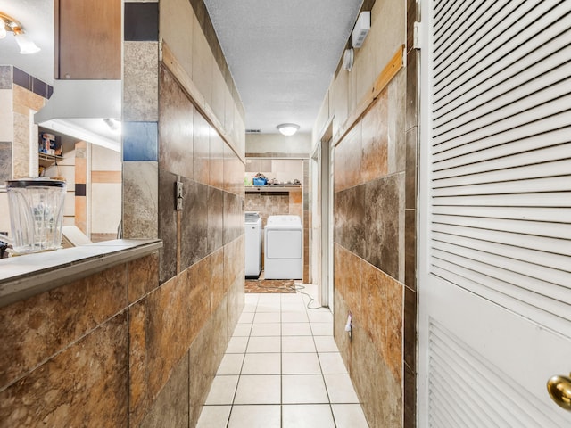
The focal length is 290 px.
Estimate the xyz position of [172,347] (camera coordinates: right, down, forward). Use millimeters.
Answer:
(-482, 570, 1226)

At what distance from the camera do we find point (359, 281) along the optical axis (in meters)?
1.76

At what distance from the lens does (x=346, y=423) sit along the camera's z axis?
1.61 metres

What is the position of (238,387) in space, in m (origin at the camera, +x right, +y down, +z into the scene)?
(-0.31, 1.16, 1.92)

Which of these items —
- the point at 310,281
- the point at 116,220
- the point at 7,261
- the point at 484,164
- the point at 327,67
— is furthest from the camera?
the point at 310,281

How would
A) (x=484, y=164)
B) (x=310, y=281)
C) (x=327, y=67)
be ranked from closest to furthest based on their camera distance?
(x=484, y=164) < (x=327, y=67) < (x=310, y=281)

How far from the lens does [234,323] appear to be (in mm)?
2752

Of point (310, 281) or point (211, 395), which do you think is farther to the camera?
point (310, 281)

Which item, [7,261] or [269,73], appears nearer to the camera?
[7,261]

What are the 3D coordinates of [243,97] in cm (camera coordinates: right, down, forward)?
(-46, -127, 314)

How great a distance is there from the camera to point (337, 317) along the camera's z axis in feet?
8.03

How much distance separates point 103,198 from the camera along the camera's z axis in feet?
4.84

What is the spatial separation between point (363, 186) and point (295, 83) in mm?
1622

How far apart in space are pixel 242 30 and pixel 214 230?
1379 millimetres

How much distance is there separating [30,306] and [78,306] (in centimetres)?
14

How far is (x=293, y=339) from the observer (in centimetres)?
262

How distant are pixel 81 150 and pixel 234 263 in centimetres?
152

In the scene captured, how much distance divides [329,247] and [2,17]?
10.8 ft

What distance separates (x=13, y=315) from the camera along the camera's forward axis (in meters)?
0.50

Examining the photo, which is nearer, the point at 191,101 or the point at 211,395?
the point at 191,101

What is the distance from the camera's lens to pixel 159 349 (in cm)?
110

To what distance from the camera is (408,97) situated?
3.65 feet

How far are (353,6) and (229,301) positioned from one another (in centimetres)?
233
